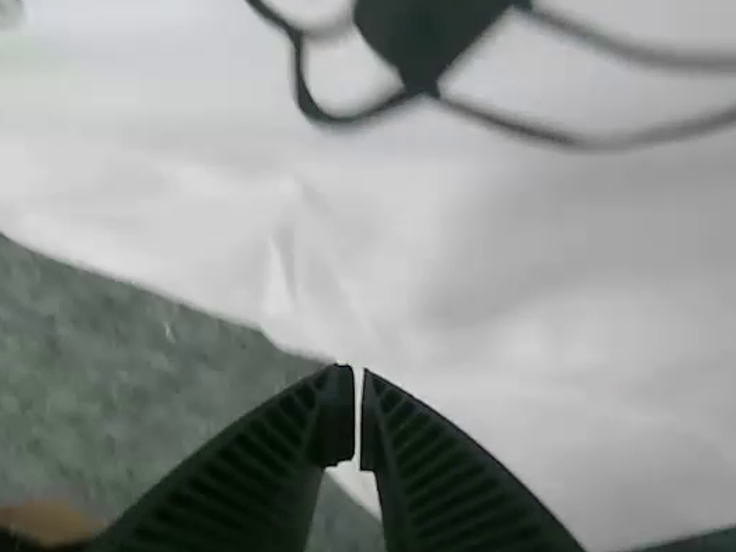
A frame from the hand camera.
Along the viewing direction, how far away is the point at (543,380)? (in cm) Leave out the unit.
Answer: 17.4
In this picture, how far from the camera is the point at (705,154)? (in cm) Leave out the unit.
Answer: 13.3
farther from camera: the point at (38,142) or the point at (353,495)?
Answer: point at (353,495)
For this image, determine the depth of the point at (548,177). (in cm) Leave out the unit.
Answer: 14.1
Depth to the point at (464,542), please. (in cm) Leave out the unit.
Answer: 8.5
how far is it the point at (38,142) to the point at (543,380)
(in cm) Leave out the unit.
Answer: 14.2
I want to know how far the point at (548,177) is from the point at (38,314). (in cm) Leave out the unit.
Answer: 14.7
